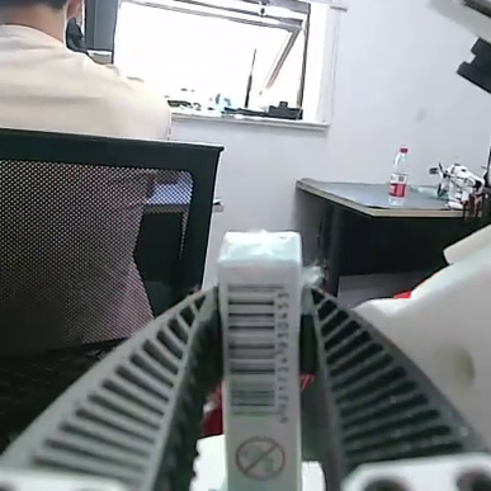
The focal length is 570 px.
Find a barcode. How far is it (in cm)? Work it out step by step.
Pixel: (261, 378)
Edges: (254, 286), (254, 414)
Size in pixels = 414 − 286 = 128 px
Actual size ≈ 2.8 cm
Depth = focal length × actual size / size in pixels = 570 × 2.8 / 128 = 12.5 cm
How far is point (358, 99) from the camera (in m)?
2.720
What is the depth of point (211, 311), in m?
0.118
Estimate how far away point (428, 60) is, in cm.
282.7
